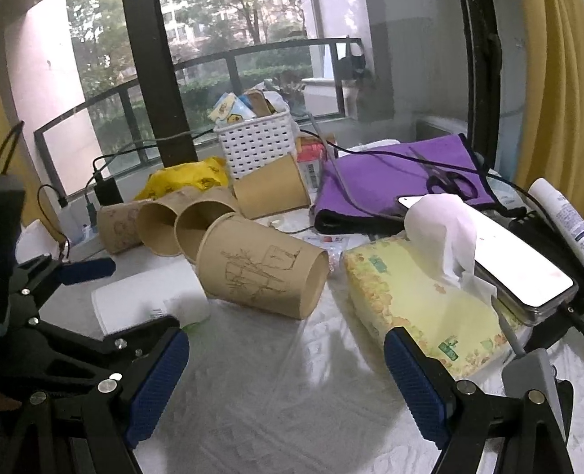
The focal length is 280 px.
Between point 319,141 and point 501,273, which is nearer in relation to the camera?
point 501,273

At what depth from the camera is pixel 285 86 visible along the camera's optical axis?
501mm

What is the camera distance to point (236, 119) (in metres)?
0.344

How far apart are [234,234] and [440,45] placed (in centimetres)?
78.6

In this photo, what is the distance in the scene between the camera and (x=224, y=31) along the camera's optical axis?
0.399 metres

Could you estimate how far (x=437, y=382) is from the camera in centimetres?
6.9

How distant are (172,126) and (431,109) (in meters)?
0.660

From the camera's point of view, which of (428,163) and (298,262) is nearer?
(298,262)

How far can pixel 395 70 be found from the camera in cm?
55.6

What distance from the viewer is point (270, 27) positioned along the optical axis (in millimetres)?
422

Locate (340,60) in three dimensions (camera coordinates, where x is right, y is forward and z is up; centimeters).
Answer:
(10.7, 50.5, 38.4)

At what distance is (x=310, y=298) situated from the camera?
20.4 centimetres

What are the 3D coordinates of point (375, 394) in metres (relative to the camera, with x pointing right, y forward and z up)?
(0.051, 0.143, -0.095)

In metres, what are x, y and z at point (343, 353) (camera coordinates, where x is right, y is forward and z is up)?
(0.035, 0.173, -0.078)

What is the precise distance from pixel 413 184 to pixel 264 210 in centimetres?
17.0

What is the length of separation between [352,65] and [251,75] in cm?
22.9

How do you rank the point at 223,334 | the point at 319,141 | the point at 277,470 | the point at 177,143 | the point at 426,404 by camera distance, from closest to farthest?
the point at 426,404, the point at 277,470, the point at 223,334, the point at 319,141, the point at 177,143

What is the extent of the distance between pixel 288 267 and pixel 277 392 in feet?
0.272

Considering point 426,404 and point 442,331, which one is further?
point 442,331

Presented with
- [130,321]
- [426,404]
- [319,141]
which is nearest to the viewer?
[426,404]

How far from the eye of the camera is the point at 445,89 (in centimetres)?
62.8

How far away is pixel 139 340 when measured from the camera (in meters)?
0.132

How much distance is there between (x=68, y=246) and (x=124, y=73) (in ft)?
1.111
